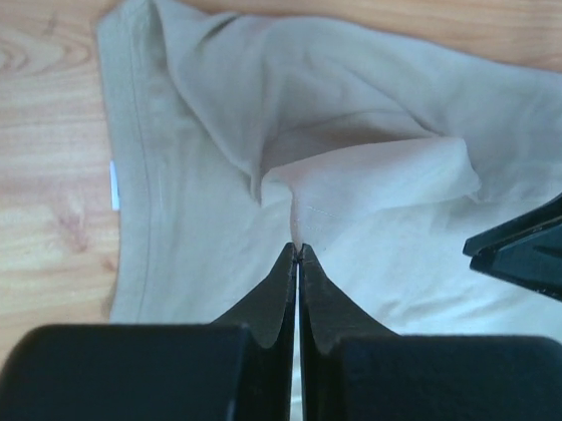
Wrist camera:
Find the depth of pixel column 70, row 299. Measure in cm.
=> 25.0 cm
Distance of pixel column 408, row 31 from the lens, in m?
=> 0.256 m
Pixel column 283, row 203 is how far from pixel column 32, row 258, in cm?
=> 15.4 cm
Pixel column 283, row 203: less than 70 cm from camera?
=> yes
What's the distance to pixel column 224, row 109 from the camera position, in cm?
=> 23.4 cm
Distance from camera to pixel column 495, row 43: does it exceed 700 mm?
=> no
